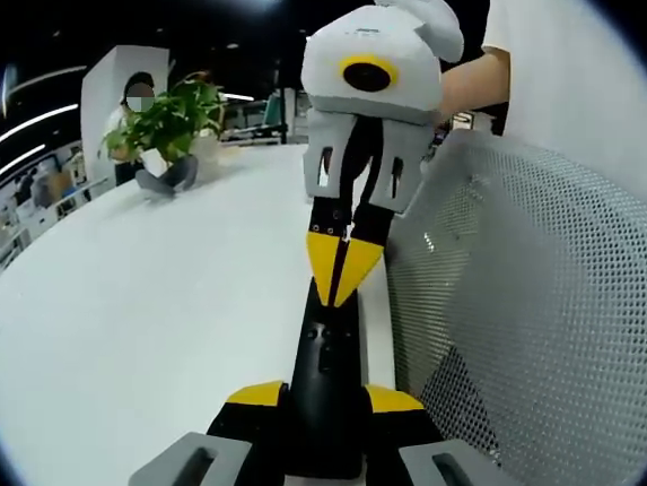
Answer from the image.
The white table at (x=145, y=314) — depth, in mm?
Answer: 162 millimetres.
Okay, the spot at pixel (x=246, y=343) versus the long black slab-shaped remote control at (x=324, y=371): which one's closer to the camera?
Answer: The long black slab-shaped remote control at (x=324, y=371) is nearer the lens.
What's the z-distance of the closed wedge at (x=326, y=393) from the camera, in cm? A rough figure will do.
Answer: Around 10 centimetres.
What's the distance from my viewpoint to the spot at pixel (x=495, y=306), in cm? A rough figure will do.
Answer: I'd say 11 centimetres.
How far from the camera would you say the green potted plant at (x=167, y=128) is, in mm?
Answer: Around 458 millimetres.
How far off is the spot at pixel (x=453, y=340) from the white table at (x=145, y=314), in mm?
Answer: ~248 millimetres
